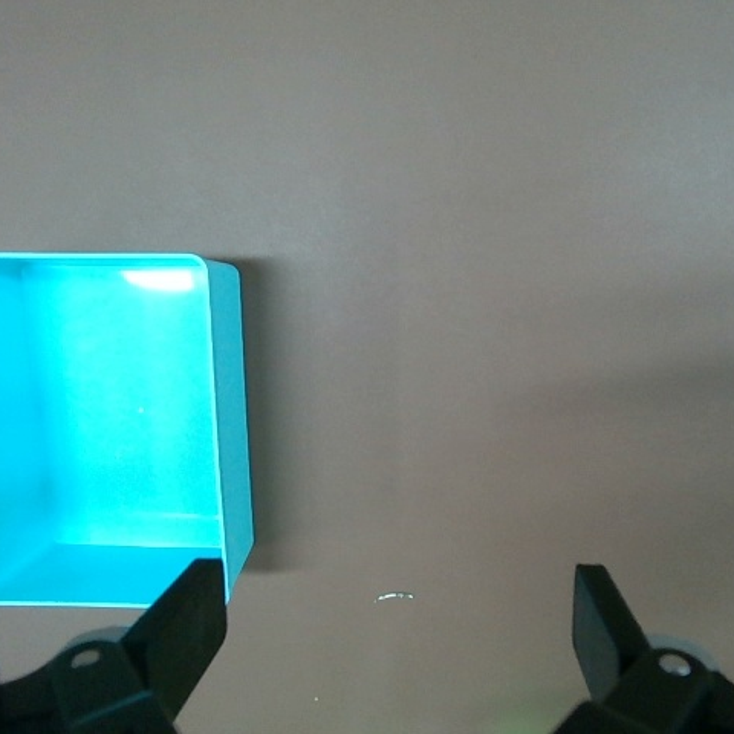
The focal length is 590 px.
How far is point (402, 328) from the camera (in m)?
0.586
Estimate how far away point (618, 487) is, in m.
0.614
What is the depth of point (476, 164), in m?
0.554
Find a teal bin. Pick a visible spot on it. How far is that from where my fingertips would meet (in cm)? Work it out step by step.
Where the fingertips would meet: pixel (400, 597), depth ≈ 16.4 cm
Teal bin: pixel (94, 386), depth ≈ 60.7 cm
Forward = object depth - fingertip depth = 60.7 - 16.4 = 44.3 cm
Right of the fingertips ≈ -34.4 cm
Down from the fingertips ≈ -4.9 cm
Total distance = √(forward² + right² + down²) = √(44.3² + (-34.4)² + (-4.9)²) = 56.3 cm
